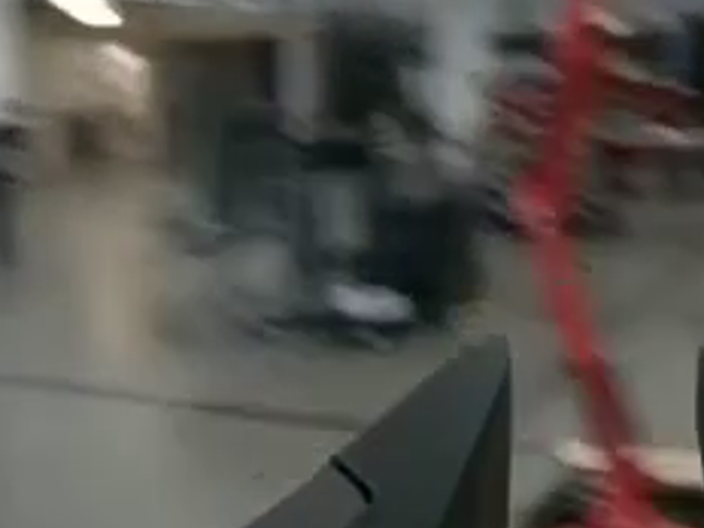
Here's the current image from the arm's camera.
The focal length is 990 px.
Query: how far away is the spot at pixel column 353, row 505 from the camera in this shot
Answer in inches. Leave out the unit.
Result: 2.8
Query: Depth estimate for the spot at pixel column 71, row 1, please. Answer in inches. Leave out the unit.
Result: 218.4
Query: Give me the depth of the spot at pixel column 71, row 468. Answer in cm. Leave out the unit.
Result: 323.2
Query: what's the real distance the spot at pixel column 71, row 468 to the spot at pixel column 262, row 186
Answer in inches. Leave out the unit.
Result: 63.7
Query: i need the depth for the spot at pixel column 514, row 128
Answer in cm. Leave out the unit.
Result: 590.4
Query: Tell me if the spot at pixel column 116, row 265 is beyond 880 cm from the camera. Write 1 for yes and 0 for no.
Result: 0
